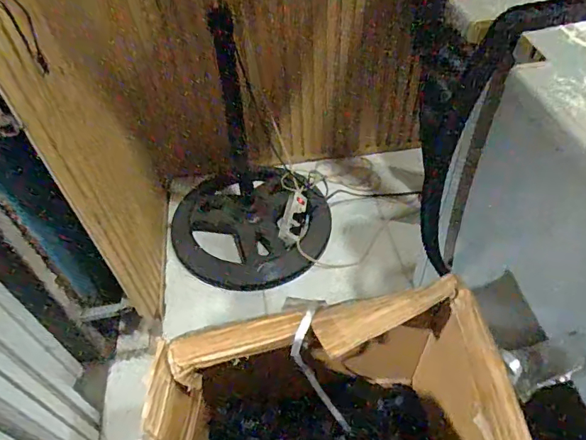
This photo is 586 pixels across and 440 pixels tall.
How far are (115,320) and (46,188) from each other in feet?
1.350

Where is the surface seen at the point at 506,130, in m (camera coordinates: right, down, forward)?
(0.282, -0.117, 0.607)

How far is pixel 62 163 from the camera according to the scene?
2.503 ft

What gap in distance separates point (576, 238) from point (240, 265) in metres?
0.944

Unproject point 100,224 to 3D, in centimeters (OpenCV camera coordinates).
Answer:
(-37.4, 0.9, 89.6)

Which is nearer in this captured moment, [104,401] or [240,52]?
[104,401]

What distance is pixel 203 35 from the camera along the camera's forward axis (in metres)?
1.146

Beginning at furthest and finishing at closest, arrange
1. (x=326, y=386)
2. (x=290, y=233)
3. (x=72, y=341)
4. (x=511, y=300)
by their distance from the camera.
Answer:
(x=290, y=233), (x=72, y=341), (x=326, y=386), (x=511, y=300)

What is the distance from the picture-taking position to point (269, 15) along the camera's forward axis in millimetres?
1182

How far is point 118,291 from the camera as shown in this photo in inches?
42.80

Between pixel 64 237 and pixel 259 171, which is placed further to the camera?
pixel 259 171

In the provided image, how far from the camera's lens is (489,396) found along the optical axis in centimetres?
52.8

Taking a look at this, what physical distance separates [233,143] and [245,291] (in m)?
0.432

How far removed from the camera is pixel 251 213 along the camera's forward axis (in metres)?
1.381

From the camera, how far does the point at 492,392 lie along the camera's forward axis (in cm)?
52.4

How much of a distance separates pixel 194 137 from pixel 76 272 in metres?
0.496

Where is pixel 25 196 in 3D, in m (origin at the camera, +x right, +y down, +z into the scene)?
(-0.473, -0.041, 0.816)

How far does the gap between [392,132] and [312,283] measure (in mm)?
552

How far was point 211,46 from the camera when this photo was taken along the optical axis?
1176 millimetres

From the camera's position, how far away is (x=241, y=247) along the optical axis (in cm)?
136.1

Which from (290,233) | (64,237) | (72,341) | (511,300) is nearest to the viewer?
(511,300)

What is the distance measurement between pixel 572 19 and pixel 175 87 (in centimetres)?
90.5
